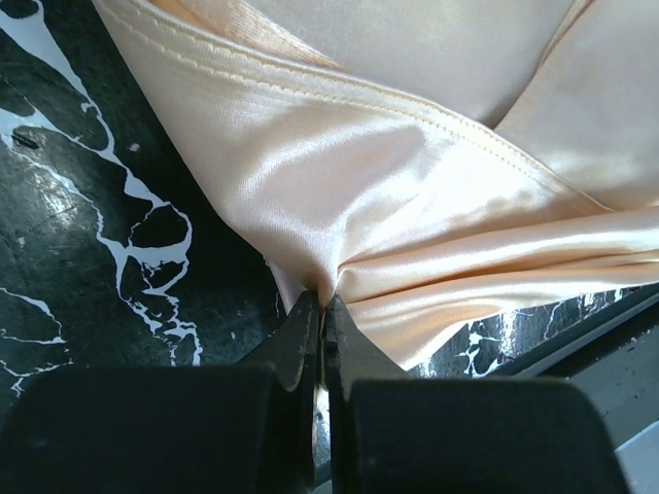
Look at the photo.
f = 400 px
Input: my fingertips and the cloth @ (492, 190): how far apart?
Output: 7.8 centimetres
